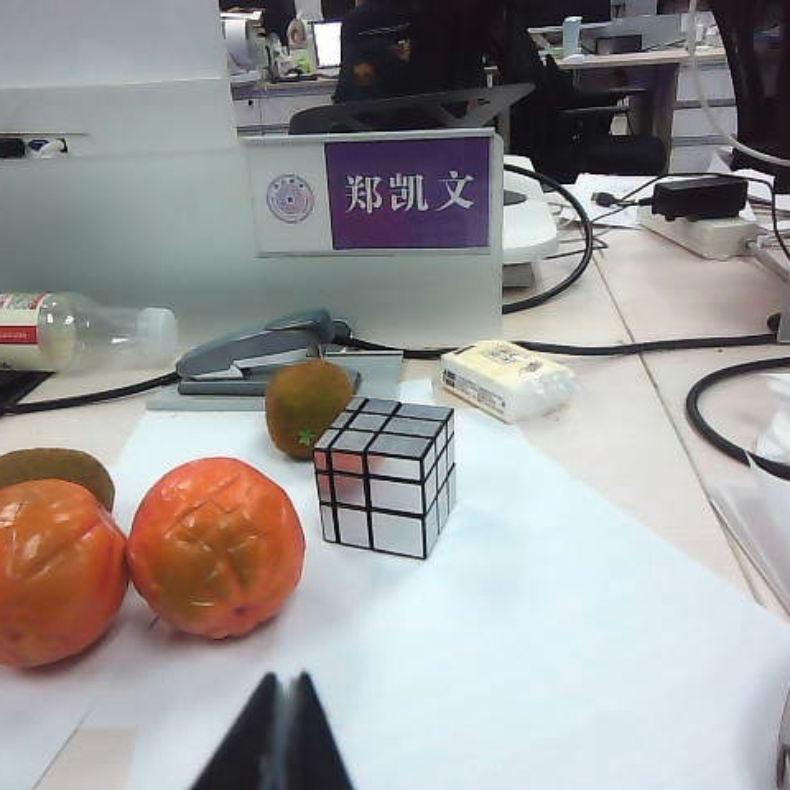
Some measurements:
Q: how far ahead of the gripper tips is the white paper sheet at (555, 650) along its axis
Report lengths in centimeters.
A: 14.9 centimeters
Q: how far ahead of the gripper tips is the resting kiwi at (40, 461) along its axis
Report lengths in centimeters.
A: 23.8 centimeters
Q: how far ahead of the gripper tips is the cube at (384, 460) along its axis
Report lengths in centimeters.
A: 22.4 centimeters
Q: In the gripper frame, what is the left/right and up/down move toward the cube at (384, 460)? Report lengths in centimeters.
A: 1.8 centimeters right and 13.1 centimeters down
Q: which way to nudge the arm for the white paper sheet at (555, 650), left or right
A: Right
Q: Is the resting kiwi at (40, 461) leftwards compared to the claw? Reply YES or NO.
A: YES
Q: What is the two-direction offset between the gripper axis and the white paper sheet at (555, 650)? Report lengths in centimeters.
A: 8.9 centimeters right and 17.2 centimeters down
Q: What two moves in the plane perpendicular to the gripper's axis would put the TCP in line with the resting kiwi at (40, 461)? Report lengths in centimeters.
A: 15.4 centimeters left and 14.5 centimeters down
